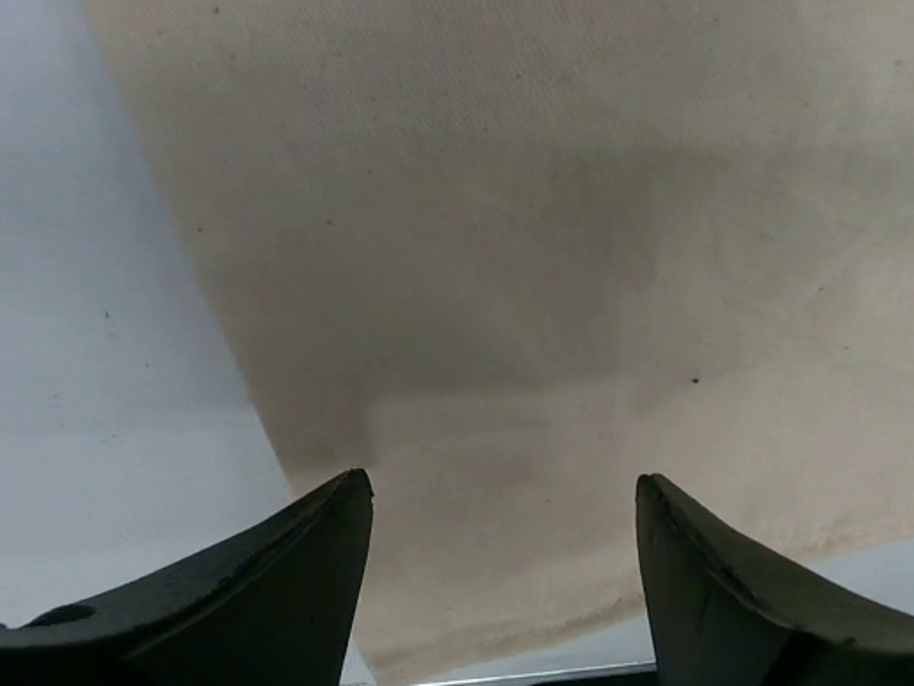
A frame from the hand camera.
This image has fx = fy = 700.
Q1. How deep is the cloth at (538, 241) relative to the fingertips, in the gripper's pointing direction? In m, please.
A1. 0.029 meters

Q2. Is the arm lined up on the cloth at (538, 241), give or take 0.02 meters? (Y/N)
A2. N

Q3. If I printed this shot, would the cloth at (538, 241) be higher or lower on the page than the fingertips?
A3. higher

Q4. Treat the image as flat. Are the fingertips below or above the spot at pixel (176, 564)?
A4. above

